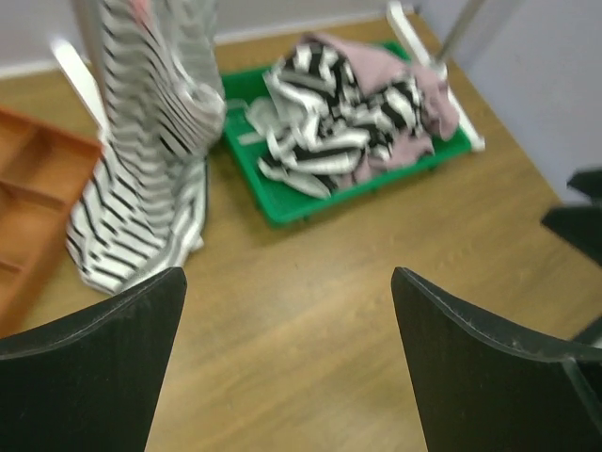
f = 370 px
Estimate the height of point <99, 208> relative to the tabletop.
It's 0.041 meters up.
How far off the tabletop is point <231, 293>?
It's 0.000 meters up.
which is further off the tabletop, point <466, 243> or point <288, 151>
It's point <288, 151>.
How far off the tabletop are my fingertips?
I'd estimate 0.334 meters.
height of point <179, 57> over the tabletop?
It's 0.256 meters up.
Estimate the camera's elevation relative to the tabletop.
The camera is at 0.475 meters.
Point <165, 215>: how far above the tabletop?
Its height is 0.038 meters.
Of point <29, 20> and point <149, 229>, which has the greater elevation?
It's point <29, 20>.
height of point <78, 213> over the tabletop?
Its height is 0.044 meters.
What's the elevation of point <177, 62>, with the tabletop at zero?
Its height is 0.255 meters.
